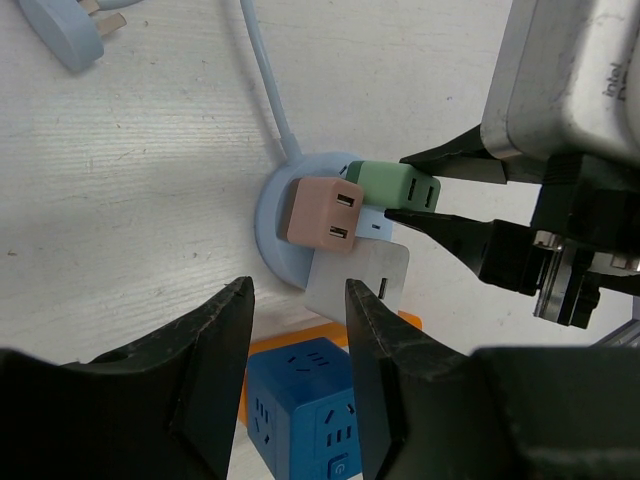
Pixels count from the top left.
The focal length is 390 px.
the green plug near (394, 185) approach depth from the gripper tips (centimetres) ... 8.2
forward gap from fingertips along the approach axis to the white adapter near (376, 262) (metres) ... 0.051
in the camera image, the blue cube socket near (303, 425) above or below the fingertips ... below
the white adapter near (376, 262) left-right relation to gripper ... right
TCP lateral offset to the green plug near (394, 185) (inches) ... 2.0 to the right
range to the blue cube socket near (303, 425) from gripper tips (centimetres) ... 8.7
